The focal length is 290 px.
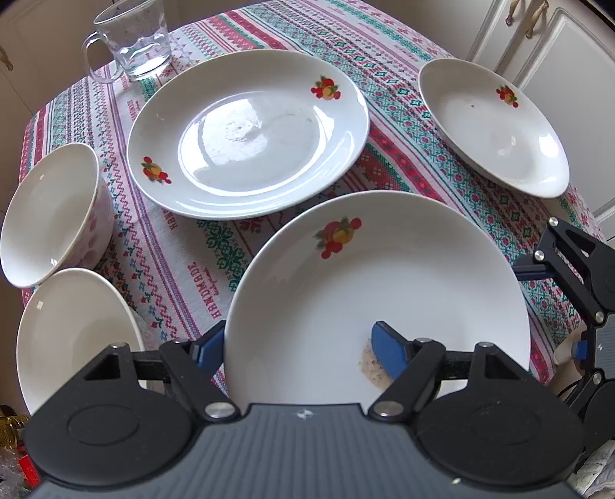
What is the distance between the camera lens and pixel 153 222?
18.7 cm

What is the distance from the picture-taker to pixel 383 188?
0.201 m

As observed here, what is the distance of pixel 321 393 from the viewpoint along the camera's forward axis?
14.2 centimetres

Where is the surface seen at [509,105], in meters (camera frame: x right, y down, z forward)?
(0.237, -0.177, 0.232)

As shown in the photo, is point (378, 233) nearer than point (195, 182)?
Yes

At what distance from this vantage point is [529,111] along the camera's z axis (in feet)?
0.716

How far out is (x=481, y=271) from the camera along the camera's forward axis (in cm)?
15.2

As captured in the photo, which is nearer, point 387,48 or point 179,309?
point 179,309

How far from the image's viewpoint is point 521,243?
192mm

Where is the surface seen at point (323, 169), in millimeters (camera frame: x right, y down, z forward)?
(13, -60, 185)

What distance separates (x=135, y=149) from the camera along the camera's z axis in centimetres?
17.4

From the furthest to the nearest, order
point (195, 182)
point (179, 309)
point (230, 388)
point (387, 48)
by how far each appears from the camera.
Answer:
point (387, 48) > point (195, 182) > point (179, 309) > point (230, 388)

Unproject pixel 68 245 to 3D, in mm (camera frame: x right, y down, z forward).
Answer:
(-196, -11, 177)

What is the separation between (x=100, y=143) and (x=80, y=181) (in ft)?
0.247

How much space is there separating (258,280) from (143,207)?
121 millimetres

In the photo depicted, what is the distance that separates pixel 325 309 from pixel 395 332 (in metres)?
0.044

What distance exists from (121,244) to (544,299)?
0.339 metres

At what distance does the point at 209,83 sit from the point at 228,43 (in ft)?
0.376

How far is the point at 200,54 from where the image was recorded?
25.6 cm

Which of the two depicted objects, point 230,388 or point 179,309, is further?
point 179,309

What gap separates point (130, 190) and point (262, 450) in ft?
0.722

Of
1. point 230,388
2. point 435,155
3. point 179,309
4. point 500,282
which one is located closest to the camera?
point 230,388

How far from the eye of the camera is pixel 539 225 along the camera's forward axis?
0.650 ft
